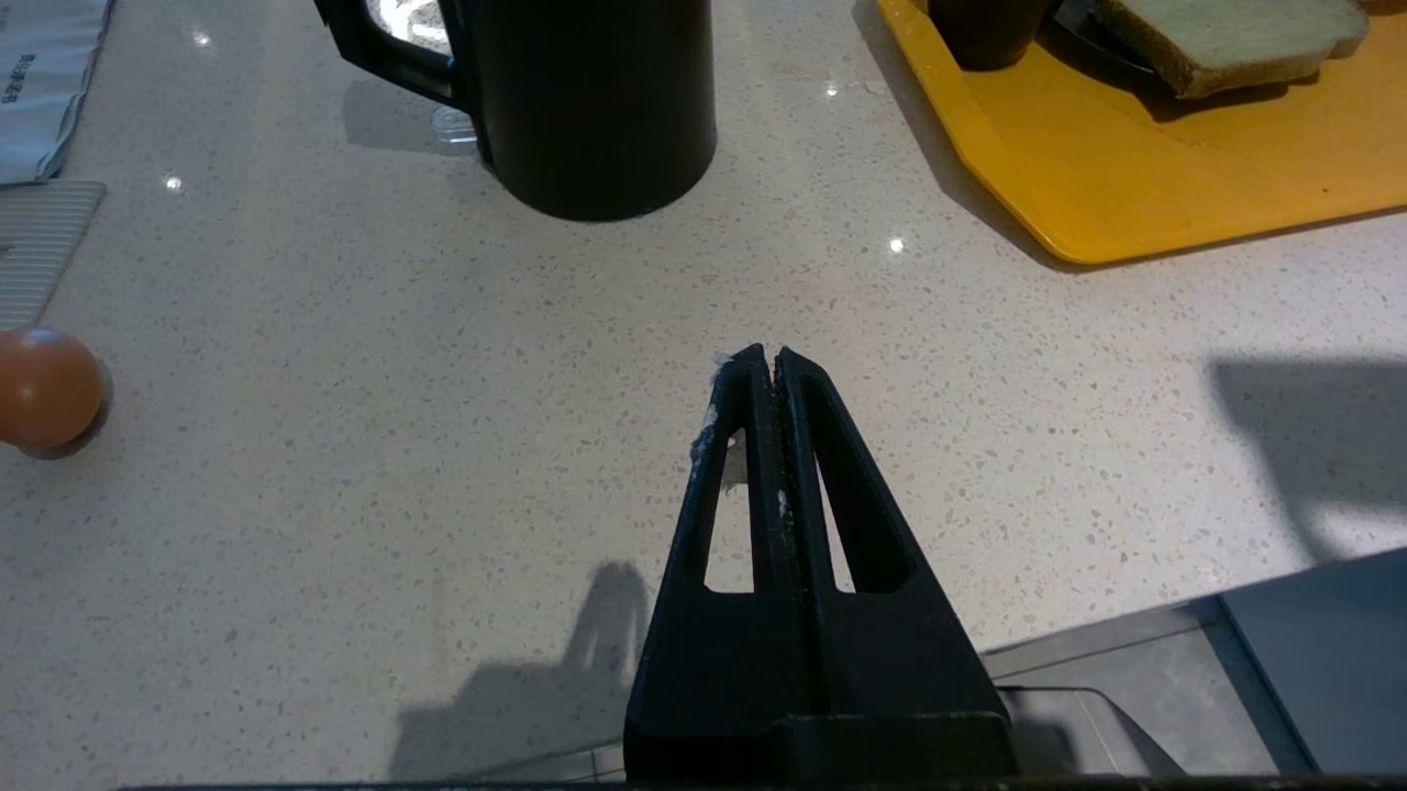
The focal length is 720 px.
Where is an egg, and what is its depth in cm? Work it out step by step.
Location: (45, 387)
Edges: (54, 331), (54, 454)
Size in pixels = 454 - 331 = 123 px
Real size ≈ 5.5 cm
Depth = focal length * real size / size in pixels = 720 * 5.5 / 123 = 32.2 cm
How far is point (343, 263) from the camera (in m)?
0.38
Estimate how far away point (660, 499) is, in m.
0.32
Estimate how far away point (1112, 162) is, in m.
0.41
